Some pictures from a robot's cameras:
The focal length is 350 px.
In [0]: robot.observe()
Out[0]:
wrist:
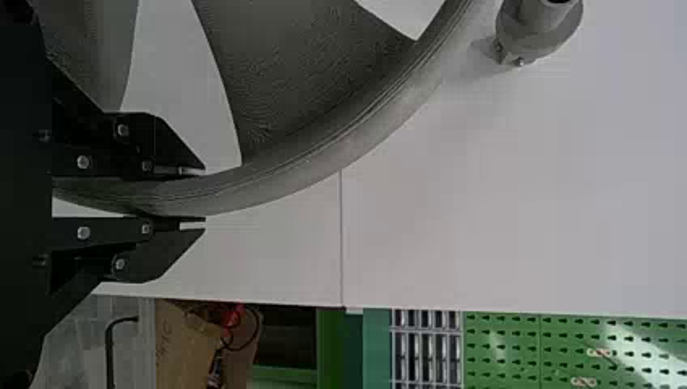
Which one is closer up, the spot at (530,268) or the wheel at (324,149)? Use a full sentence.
From the camera's viewpoint, the closer of the spot at (530,268) and the wheel at (324,149) is the wheel at (324,149).
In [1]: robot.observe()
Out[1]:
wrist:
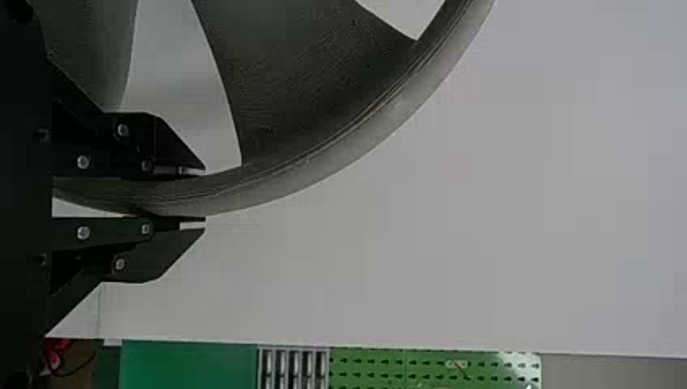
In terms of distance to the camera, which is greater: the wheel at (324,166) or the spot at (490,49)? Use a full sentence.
Given the wheel at (324,166) and the spot at (490,49), the farther one from the lens is the spot at (490,49).
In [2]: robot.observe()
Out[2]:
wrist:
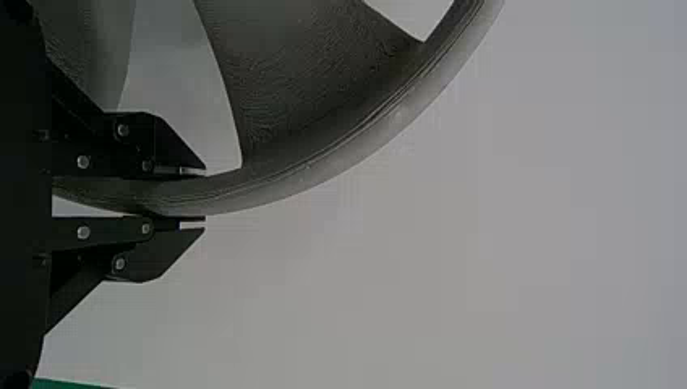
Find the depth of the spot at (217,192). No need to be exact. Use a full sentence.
The camera depth at the spot at (217,192) is 12cm.
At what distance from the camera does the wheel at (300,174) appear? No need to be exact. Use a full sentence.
By my estimate, the wheel at (300,174) is 12cm from the camera.
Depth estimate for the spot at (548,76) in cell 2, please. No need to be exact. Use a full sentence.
The z-distance from the camera to the spot at (548,76) in cell 2 is 23cm.
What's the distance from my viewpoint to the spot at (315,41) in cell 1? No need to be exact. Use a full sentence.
The spot at (315,41) in cell 1 sits 14cm from the camera.
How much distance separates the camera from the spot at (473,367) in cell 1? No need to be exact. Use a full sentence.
The camera depth at the spot at (473,367) in cell 1 is 123cm.
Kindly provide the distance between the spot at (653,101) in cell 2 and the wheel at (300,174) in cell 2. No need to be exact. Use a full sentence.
distance from the spot at (653,101) in cell 2 to the wheel at (300,174) in cell 2 is roughly 25cm
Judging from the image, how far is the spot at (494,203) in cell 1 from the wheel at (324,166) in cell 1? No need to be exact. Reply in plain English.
Straight-line distance, the spot at (494,203) in cell 1 to the wheel at (324,166) in cell 1: 32cm.
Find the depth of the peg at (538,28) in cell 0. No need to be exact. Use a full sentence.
The range from the camera to the peg at (538,28) in cell 0 is 30cm.
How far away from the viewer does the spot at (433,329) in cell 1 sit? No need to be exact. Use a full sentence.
Seen from the camera, the spot at (433,329) in cell 1 lies at a depth of 39cm.
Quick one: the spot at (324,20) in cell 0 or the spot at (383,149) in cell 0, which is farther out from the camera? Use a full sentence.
For the spot at (383,149) in cell 0 versus the spot at (324,20) in cell 0, the deeper object is the spot at (383,149) in cell 0.
